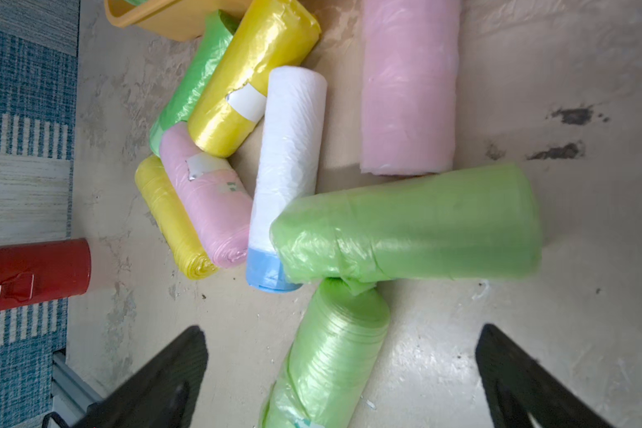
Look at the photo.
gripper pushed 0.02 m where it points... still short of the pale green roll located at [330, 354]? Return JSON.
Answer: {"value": true}
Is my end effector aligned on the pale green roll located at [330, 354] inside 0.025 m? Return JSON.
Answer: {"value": false}
